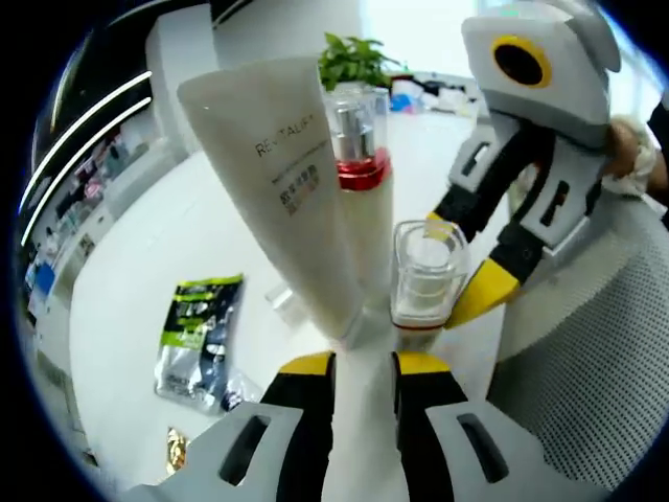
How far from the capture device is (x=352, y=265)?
127 mm

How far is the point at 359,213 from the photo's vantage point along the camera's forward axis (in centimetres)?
11.5

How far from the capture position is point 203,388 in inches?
5.61

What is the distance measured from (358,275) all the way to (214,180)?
0.508 meters

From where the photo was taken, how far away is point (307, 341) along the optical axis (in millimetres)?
179

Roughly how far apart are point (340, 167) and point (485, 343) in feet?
0.580

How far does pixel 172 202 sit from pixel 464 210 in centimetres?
63.5

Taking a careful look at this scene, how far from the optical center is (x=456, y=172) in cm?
11.2

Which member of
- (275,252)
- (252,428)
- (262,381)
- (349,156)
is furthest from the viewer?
(262,381)

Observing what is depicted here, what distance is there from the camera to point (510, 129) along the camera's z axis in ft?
0.282

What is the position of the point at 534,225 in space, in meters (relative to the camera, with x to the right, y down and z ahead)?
(0.082, -0.015, 0.077)

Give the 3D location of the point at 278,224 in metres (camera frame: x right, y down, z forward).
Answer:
(-0.025, -0.011, 0.068)

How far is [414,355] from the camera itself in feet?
0.321

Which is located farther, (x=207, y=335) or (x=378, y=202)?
(x=207, y=335)

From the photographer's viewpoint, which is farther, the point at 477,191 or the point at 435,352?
the point at 435,352

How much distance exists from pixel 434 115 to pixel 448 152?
39.8cm

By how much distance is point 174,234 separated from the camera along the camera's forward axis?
1.041ft
